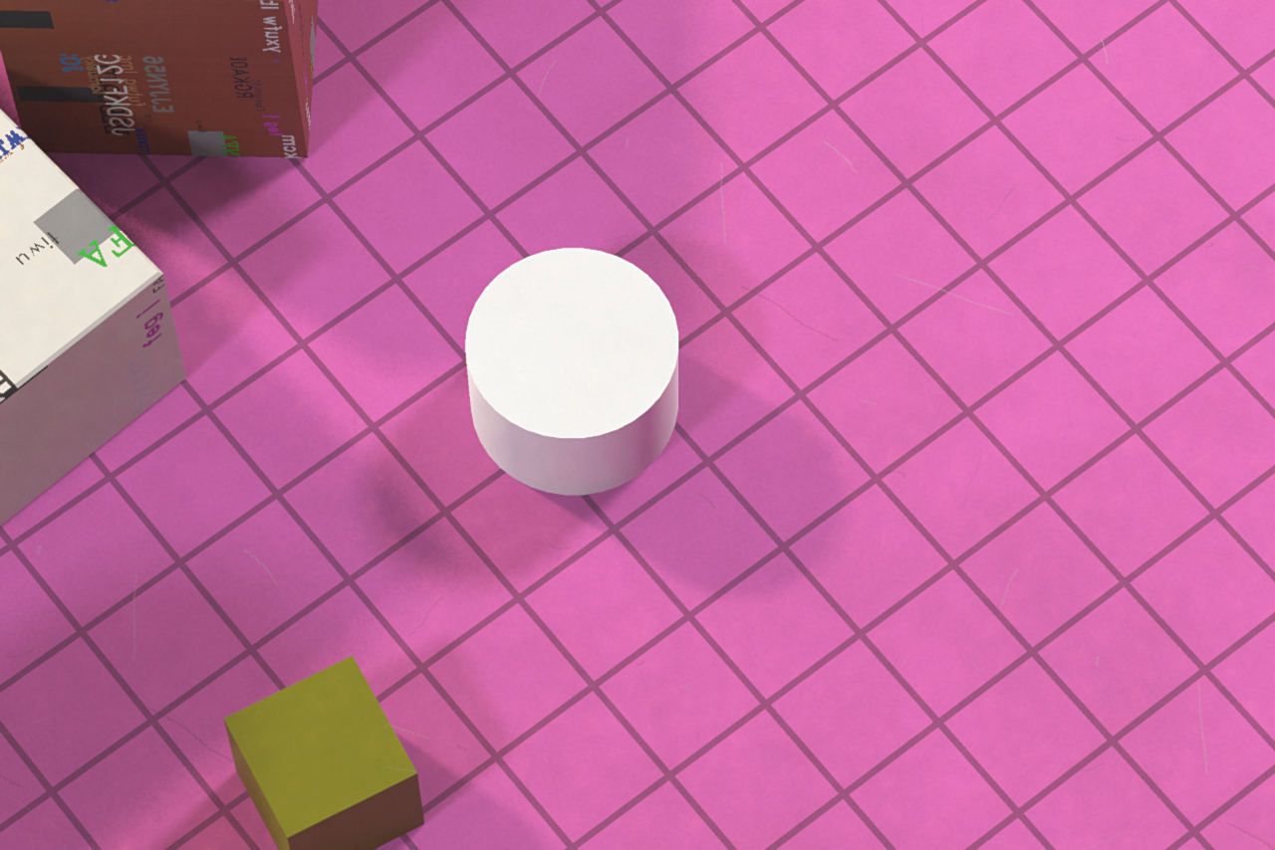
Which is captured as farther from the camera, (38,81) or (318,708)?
(38,81)

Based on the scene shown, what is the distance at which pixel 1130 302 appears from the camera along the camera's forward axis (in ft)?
3.30

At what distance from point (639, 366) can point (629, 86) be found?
0.09 meters

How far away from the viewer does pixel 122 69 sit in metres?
0.99

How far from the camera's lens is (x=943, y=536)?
98.0 cm

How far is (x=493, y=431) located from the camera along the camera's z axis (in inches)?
38.35

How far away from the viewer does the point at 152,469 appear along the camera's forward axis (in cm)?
98.9

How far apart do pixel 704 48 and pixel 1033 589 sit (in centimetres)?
15.5

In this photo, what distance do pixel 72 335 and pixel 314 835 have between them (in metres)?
0.12

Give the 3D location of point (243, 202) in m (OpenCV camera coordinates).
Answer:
(-0.090, -0.051, 1.018)

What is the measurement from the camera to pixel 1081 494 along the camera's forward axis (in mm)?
985

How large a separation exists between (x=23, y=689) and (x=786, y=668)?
166mm

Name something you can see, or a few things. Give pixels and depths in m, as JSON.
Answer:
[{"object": "cylinder", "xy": [573, 370], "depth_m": 0.966}]

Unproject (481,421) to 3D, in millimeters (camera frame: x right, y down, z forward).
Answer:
(-34, -1, 979)

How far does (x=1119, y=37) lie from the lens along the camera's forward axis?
3.396ft

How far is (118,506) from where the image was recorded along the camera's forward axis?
0.98 metres
